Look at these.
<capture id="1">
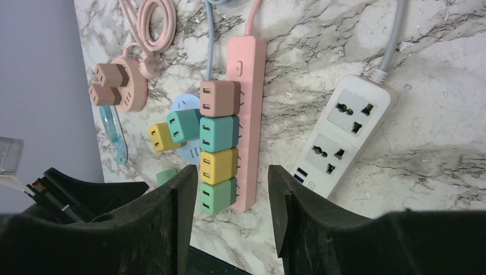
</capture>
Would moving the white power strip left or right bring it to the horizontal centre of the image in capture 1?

left

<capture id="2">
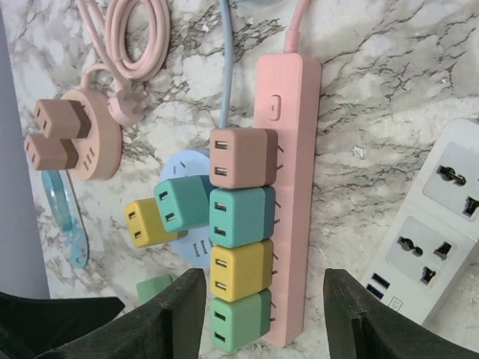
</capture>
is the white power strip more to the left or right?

right

